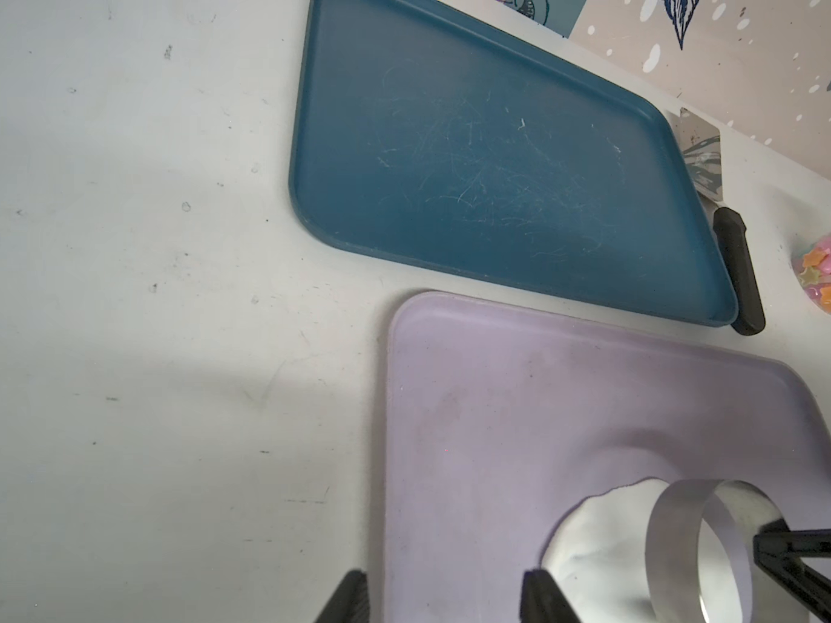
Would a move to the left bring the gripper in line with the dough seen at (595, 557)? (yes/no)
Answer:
No
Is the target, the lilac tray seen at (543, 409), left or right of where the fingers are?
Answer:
Right
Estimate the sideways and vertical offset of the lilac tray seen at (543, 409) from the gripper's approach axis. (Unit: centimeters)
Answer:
Right by 6cm and down by 5cm
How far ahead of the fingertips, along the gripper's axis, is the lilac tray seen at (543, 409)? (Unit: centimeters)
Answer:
14cm
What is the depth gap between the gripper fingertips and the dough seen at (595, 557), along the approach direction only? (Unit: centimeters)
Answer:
9cm
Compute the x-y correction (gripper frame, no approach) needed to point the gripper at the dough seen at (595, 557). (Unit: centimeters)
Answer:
Right by 8cm and down by 10cm
